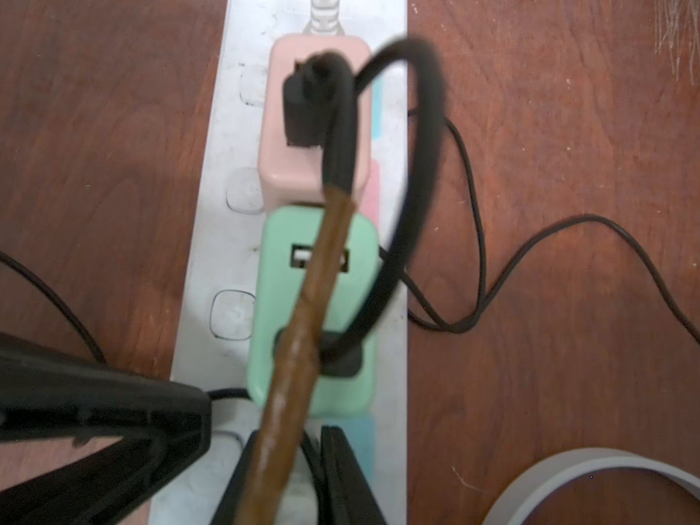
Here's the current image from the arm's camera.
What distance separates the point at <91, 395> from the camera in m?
0.06
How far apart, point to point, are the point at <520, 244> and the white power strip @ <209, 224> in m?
0.14
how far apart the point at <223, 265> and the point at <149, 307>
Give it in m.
0.04
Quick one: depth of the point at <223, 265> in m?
0.13
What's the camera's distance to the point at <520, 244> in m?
0.17
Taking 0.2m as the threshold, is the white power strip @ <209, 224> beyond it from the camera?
No.
